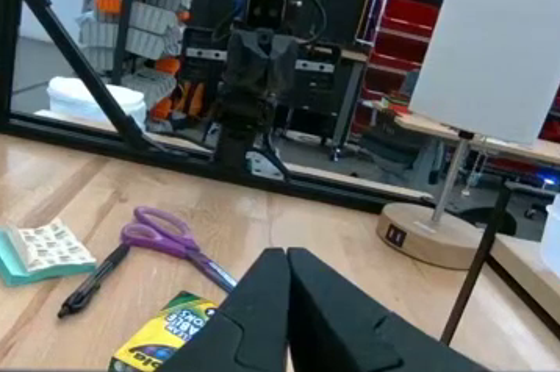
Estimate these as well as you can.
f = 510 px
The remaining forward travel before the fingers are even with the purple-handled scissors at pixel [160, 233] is 0.383 m.
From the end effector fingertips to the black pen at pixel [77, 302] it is 0.322 m.
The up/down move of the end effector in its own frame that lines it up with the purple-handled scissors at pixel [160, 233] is 0.183 m down.
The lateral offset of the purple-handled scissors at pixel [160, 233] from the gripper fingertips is 0.088 m left.
